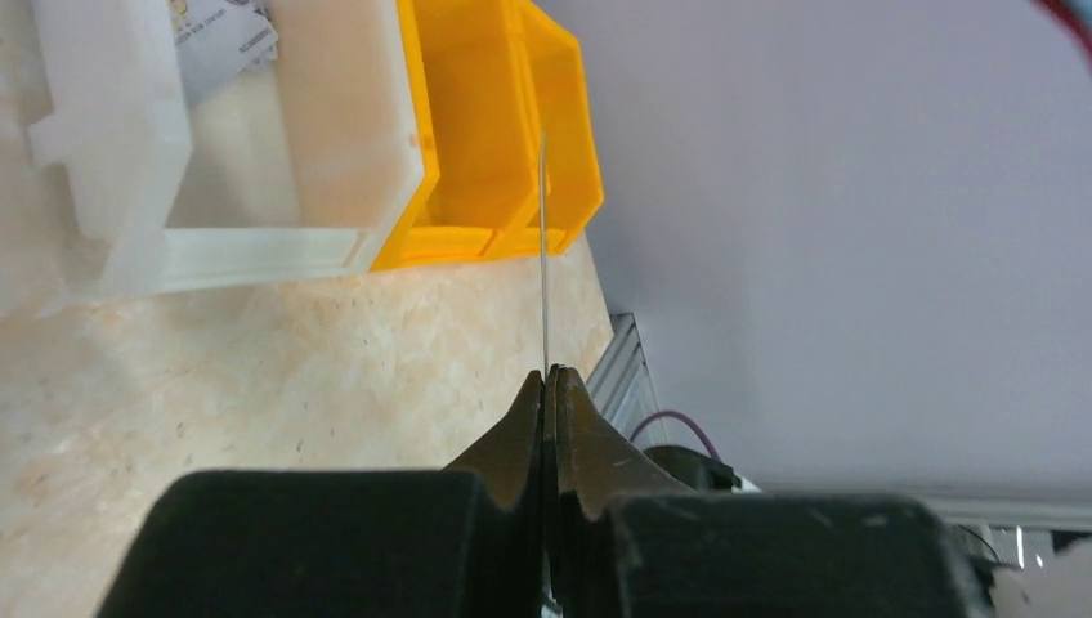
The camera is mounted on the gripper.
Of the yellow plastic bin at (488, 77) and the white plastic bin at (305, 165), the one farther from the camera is the yellow plastic bin.
